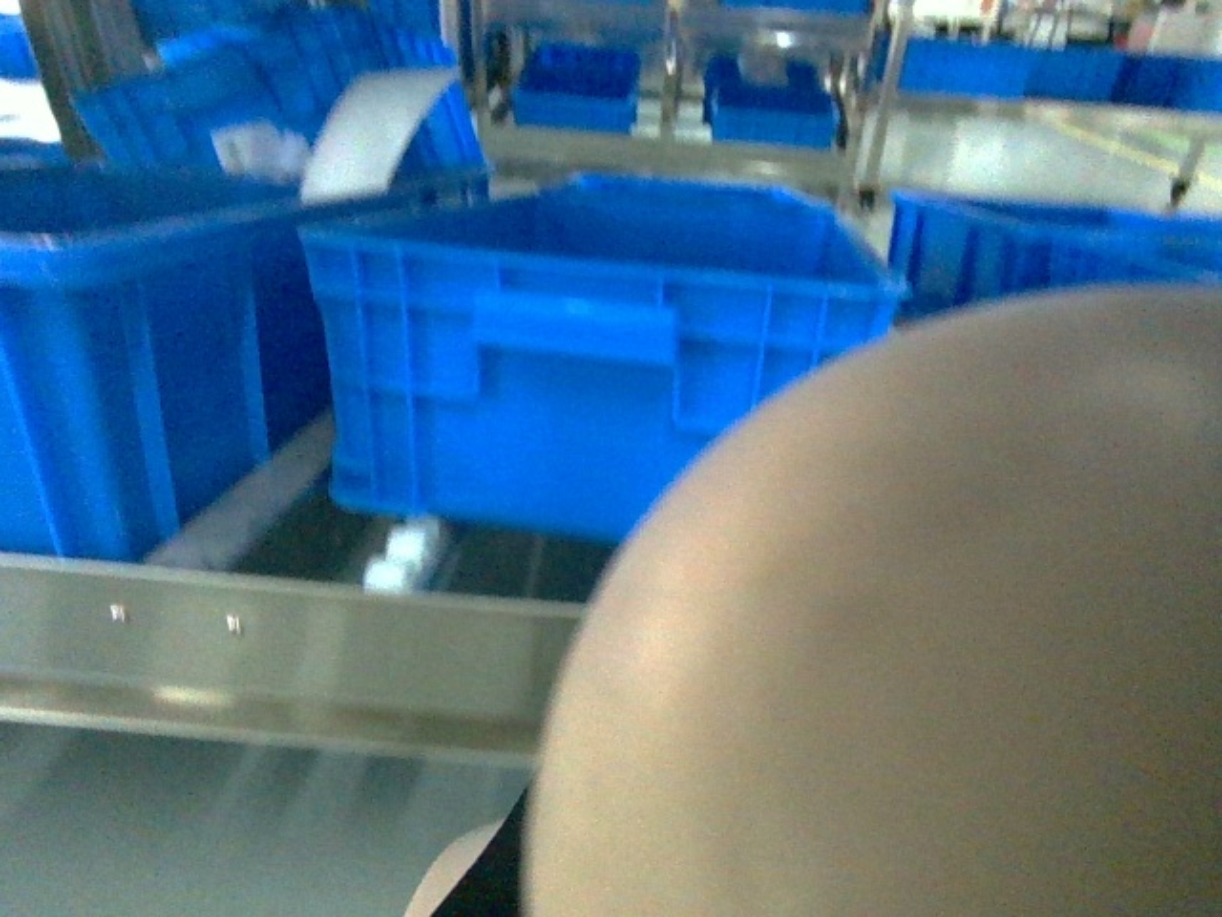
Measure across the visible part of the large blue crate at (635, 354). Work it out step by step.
True size ≈ 30.5 cm
Edges: (334, 390), (888, 325)
Size in pixels = √((888 - 334)² + (390 - 325)²) = 558 px
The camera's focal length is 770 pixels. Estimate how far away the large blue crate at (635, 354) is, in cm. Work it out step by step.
Distance from the camera = focal length × true size / size in pixels = 770 × 30.5 / 558 = 42.1 cm
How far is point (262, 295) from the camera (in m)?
0.456
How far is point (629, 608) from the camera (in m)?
0.083
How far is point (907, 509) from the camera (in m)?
0.067
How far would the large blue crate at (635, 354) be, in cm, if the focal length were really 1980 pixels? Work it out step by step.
Distance from the camera = focal length × true size / size in pixels = 1980 × 30.5 / 558 = 108.2 cm
